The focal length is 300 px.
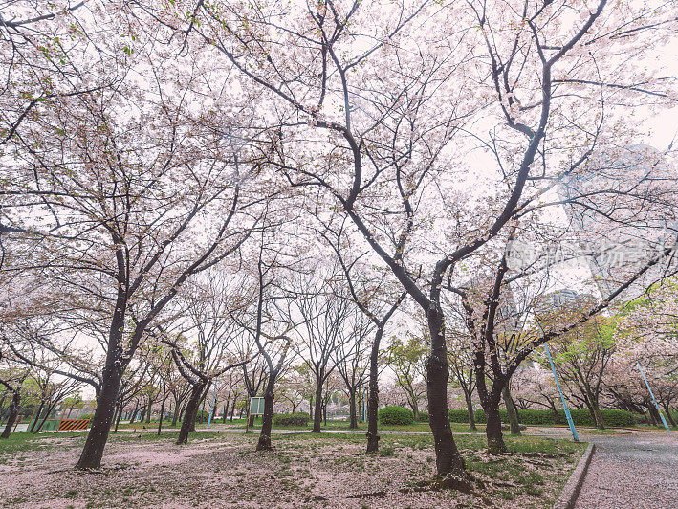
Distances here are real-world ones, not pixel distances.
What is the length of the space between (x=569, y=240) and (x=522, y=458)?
630cm

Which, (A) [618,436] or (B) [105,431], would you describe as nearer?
(B) [105,431]

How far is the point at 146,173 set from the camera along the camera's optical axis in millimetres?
7467

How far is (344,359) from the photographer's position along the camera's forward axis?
22.2m

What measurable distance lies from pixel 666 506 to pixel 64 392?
36.9 meters

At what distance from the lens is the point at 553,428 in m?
23.5

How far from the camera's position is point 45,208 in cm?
673

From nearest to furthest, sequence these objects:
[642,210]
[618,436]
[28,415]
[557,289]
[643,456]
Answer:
[642,210], [643,456], [557,289], [618,436], [28,415]

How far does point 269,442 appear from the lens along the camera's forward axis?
1064 centimetres

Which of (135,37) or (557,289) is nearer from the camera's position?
(135,37)

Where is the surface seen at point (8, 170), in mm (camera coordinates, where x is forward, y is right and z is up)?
(6285, -6946, 1753)

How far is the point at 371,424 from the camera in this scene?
32.4 feet

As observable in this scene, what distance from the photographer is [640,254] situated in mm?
9051

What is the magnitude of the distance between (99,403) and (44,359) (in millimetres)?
13142

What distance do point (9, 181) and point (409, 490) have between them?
354 inches

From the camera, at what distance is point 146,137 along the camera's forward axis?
719 cm

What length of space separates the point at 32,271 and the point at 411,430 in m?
20.9

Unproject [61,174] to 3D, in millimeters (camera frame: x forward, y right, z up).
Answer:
(6460, -5969, 1715)

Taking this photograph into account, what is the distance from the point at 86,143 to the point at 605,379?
118ft

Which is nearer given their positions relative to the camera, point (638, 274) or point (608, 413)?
point (638, 274)

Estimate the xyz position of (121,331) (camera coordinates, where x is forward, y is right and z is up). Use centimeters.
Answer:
(826, -596, -211)

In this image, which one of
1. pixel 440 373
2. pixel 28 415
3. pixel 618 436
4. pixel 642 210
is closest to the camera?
pixel 440 373

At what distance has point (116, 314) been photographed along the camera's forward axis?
8289 mm
